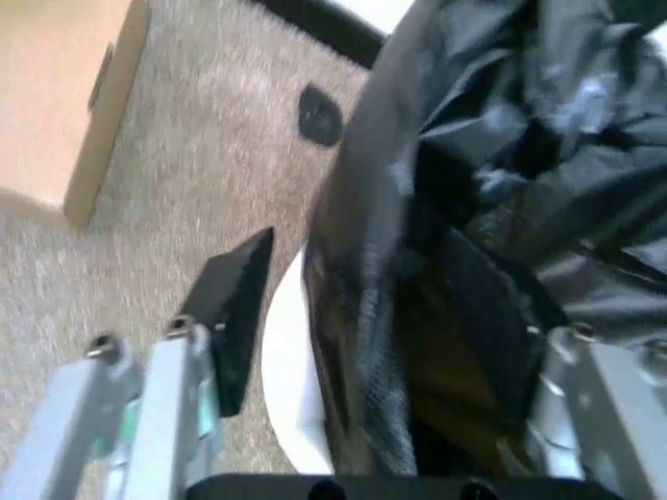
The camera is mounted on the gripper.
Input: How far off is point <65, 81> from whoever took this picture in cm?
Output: Approximately 26.9 centimetres
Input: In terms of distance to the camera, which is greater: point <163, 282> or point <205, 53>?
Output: Point <205, 53>
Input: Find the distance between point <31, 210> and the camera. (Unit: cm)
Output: Approximately 26.4 centimetres
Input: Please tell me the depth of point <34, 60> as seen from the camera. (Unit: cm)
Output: Approximately 26.2 centimetres
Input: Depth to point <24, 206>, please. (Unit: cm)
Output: Approximately 26.1 centimetres
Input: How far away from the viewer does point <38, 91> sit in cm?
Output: Approximately 26.0 centimetres
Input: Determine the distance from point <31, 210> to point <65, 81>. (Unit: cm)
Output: Approximately 8.2 centimetres
